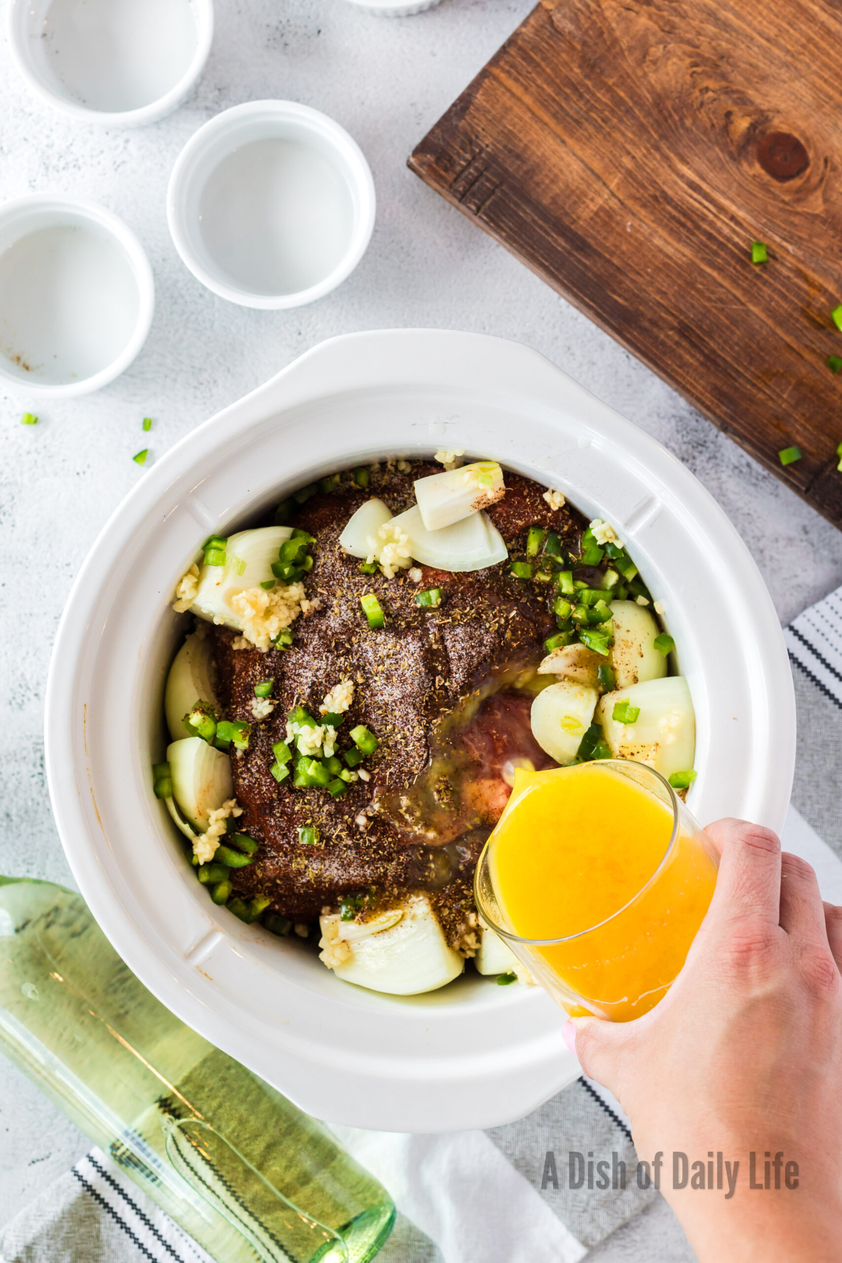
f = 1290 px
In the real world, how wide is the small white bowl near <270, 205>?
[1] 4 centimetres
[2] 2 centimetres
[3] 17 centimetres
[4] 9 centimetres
[4]
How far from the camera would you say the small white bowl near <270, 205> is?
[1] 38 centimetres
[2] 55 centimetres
[2]
